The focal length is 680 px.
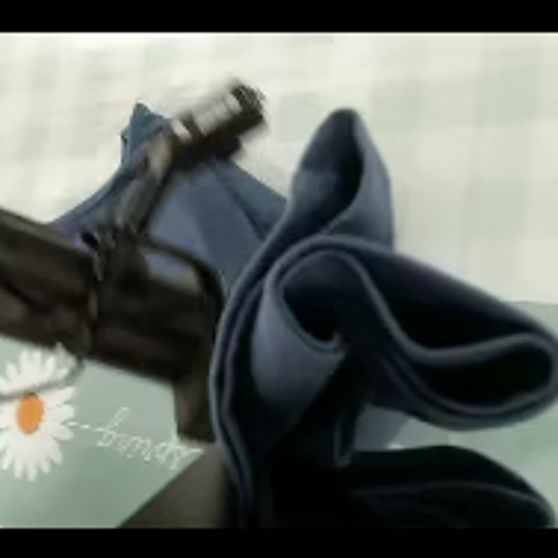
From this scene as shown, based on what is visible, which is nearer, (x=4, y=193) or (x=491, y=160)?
(x=491, y=160)

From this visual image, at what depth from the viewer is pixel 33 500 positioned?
60.3 cm

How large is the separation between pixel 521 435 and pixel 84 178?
458 mm

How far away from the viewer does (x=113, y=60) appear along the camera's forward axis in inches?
26.19

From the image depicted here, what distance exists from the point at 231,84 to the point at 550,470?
0.389m

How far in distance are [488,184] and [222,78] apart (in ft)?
0.831

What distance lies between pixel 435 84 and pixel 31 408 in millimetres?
455

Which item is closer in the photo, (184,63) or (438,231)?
(438,231)

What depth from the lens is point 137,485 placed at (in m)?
0.556

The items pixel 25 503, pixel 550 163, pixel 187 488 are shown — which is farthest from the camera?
pixel 25 503

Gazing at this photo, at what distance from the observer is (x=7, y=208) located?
710 millimetres

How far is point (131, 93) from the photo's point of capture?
646 mm

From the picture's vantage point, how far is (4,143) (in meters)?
0.732

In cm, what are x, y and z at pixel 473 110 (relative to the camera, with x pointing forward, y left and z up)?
(47.8, -13.3, 11.5)

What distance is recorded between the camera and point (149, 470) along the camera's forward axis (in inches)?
21.74

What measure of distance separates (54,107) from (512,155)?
46.4 centimetres

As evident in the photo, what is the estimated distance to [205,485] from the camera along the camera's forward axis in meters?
0.147

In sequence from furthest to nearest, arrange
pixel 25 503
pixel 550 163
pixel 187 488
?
pixel 25 503
pixel 550 163
pixel 187 488

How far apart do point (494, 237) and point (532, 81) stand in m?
0.105

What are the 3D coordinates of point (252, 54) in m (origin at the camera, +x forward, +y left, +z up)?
(0.581, 0.023, 0.188)

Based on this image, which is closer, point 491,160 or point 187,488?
point 187,488

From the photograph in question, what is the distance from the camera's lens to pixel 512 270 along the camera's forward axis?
445 millimetres

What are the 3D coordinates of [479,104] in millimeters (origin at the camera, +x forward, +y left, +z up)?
(476, -136, 118)
